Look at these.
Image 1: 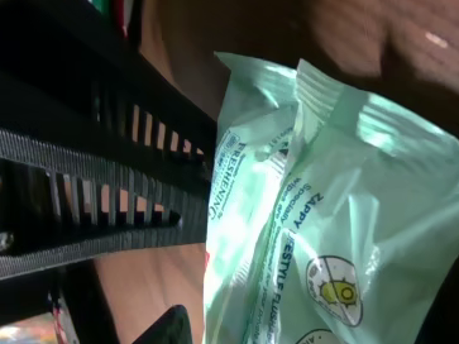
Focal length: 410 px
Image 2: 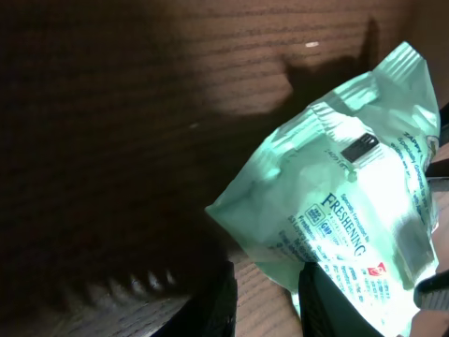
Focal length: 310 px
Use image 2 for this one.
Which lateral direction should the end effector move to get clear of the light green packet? left
